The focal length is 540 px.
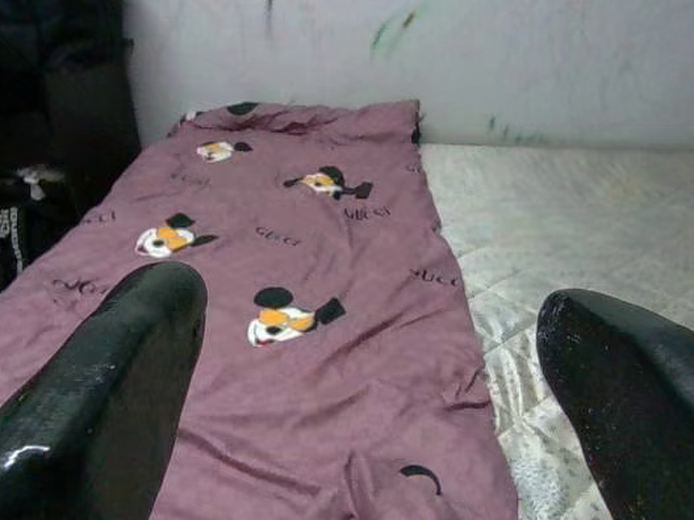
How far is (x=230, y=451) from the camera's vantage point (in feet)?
1.709

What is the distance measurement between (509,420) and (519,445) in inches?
1.36

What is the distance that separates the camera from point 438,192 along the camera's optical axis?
1.162 m

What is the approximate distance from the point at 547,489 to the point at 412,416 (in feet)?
0.476

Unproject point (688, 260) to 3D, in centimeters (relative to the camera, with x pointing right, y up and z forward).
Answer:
(57.9, -0.1, 91.2)

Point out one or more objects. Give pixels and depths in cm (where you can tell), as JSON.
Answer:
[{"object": "white wall", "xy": [443, 34]}, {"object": "blanket", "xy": [297, 296], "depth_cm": 77.3}]

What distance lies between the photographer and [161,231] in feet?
3.087

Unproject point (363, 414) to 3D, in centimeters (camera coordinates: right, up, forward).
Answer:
(1.7, -16.3, 56.2)

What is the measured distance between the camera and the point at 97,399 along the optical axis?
0.061m

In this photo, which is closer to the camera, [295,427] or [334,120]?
[295,427]

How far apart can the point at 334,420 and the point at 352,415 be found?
0.020 meters

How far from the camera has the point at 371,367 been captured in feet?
2.068

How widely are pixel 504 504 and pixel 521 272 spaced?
466 millimetres

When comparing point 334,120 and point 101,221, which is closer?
point 101,221

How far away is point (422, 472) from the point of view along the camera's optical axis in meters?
0.498

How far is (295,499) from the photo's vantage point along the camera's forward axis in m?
0.477

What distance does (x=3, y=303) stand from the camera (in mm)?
759

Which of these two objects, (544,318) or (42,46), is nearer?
(544,318)
